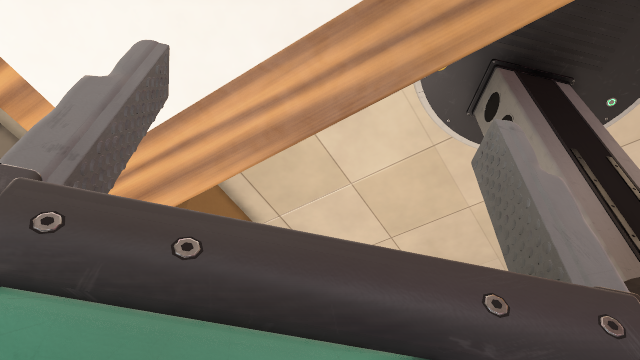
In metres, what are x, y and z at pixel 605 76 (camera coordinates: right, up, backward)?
(0.633, 0.229, -1.041)

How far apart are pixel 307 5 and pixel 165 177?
320mm

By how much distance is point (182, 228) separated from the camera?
7.5 centimetres

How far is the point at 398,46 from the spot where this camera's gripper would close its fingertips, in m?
0.403

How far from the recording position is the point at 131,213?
0.075m

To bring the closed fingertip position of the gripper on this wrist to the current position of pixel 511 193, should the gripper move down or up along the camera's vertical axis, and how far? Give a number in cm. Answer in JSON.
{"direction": "down", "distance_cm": 2.9}

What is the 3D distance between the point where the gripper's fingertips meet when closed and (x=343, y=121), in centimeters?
130.1

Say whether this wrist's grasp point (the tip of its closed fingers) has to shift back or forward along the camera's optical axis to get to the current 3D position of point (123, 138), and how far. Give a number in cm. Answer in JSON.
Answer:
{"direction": "back", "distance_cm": 4.0}

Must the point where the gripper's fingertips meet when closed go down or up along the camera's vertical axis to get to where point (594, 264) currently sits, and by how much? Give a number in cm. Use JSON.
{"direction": "down", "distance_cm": 4.5}

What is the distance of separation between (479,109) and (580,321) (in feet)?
3.450

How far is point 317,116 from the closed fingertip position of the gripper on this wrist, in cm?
43.7

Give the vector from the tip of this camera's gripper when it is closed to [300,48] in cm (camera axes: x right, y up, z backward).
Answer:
(-2.6, 12.7, -37.9)

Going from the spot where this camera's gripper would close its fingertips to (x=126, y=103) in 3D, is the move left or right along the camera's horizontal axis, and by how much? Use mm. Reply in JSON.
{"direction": "left", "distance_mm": 54}

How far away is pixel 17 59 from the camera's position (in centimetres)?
56.3

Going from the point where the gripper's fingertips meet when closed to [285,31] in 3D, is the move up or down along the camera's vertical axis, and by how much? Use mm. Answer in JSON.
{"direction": "up", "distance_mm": 142}

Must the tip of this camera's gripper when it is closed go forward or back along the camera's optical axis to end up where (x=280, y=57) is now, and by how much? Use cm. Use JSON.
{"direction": "forward", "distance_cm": 38.7}

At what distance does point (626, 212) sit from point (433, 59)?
38.0 cm

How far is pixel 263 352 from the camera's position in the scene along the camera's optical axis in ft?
0.199

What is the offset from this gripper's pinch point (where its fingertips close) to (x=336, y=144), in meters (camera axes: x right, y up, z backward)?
(0.049, 0.089, -1.343)

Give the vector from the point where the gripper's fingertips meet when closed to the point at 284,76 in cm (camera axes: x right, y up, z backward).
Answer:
(-4.6, 9.9, -40.2)
